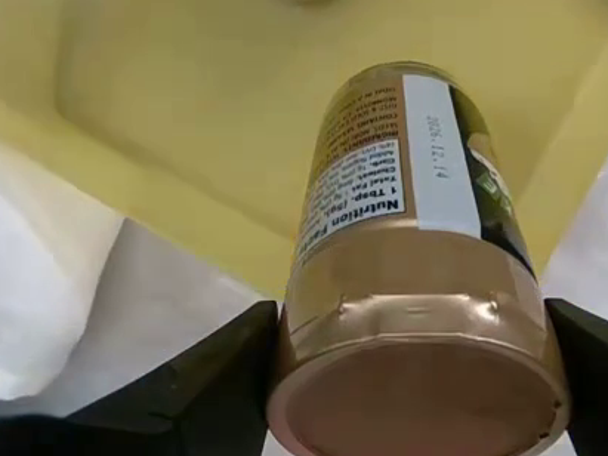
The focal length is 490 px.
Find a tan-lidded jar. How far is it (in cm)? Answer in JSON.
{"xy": [417, 399], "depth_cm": 8.8}
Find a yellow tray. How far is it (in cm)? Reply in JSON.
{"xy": [156, 79], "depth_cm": 24.6}
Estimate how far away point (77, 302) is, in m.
0.224
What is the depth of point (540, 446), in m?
0.097
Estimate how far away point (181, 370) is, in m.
0.070
